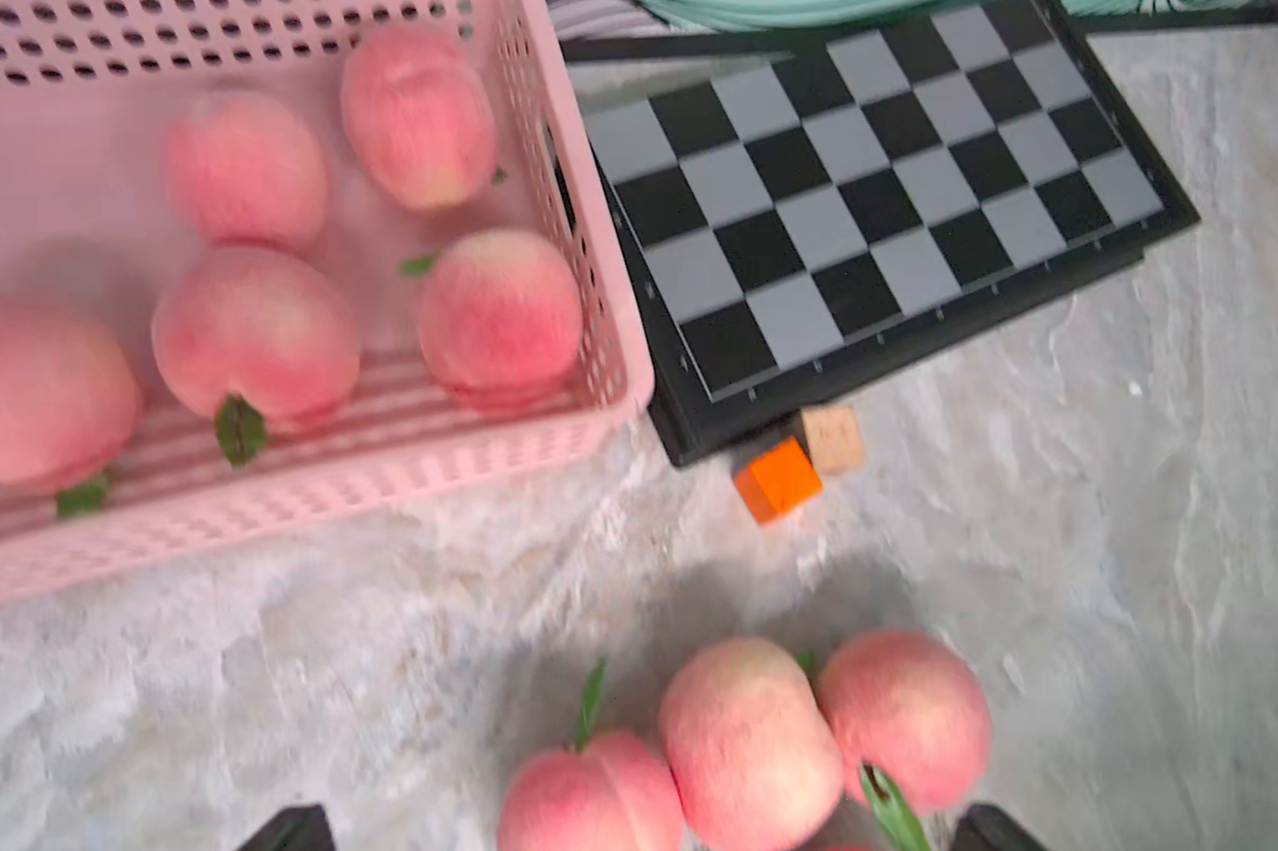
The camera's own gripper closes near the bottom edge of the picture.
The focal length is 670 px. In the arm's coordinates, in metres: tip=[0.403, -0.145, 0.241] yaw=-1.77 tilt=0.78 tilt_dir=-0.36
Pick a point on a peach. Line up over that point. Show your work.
Peach: pixel (742, 729)
Spot straight below the gripper: (554, 727)
Gap right in the image: about 0.071 m
Gap up in the image: about 0.002 m
Image right, in the arm's axes = (cos(yaw), sin(yaw)) = (cos(-1.77), sin(-1.77)) = (-0.198, -0.980)
Image up, in the arm's axes = (-sin(yaw), cos(yaw)) = (0.980, -0.198)
Move = gap right * image right + gap up * image up = 0.071 * (-0.198, -0.980) + 0.002 * (0.980, -0.198) = (-0.012, -0.070) m
Goal = tip + move = (0.403, -0.145) + (-0.012, -0.070) = (0.391, -0.215) m
Length of the move = sqrt((-0.012)^2 + (-0.070)^2) = 0.071 m
Lined up before the move (within 0.02 m)? 0.071 >= 0.02, so no
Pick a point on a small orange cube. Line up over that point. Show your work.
Small orange cube: pixel (776, 483)
Spot straight below the gripper: (554, 727)
Gap right in the image: about 0.107 m
Gap up in the image: about 0.108 m
Image right, in the arm's axes = (cos(yaw), sin(yaw)) = (cos(-1.77), sin(-1.77)) = (-0.198, -0.980)
Image up, in the arm's axes = (-sin(yaw), cos(yaw)) = (0.980, -0.198)
Move = gap right * image right + gap up * image up = 0.107 * (-0.198, -0.980) + 0.108 * (0.980, -0.198) = (0.085, -0.126) m
Goal = tip + move = (0.403, -0.145) + (0.085, -0.126) = (0.488, -0.271) m
Length of the move = sqrt(0.085^2 + (-0.126)^2) = 0.152 m
Lined up before the move (within 0.02 m)? 0.152 >= 0.02, so no
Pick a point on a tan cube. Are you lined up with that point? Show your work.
Tan cube: pixel (829, 425)
Spot straight below the gripper: (554, 727)
Gap right in the image: about 0.136 m
Gap up in the image: about 0.138 m
Image right, in the arm's axes = (cos(yaw), sin(yaw)) = (cos(-1.77), sin(-1.77)) = (-0.198, -0.980)
Image up, in the arm's axes = (-sin(yaw), cos(yaw)) = (0.980, -0.198)
Move = gap right * image right + gap up * image up = 0.136 * (-0.198, -0.980) + 0.138 * (0.980, -0.198) = (0.108, -0.161) m
Goal = tip + move = (0.403, -0.145) + (0.108, -0.161) = (0.511, -0.306) m
Length of the move = sqrt(0.108^2 + (-0.161)^2) = 0.194 m
Lined up (within 0.02 m)? 0.194 >= 0.02, so no
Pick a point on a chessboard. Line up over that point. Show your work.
Chessboard: pixel (862, 196)
Spot straight below the gripper: (554, 727)
Gap right in the image: about 0.162 m
Gap up in the image: about 0.262 m
Image right, in the arm's axes = (cos(yaw), sin(yaw)) = (cos(-1.77), sin(-1.77)) = (-0.198, -0.980)
Image up, in the arm's axes = (-sin(yaw), cos(yaw)) = (0.980, -0.198)
Move = gap right * image right + gap up * image up = 0.162 * (-0.198, -0.980) + 0.262 * (0.980, -0.198) = (0.225, -0.211) m
Goal = tip + move = (0.403, -0.145) + (0.225, -0.211) = (0.628, -0.356) m
Length of the move = sqrt(0.225^2 + (-0.211)^2) = 0.308 m
Lined up before the move (within 0.02 m)? 0.308 >= 0.02, so no
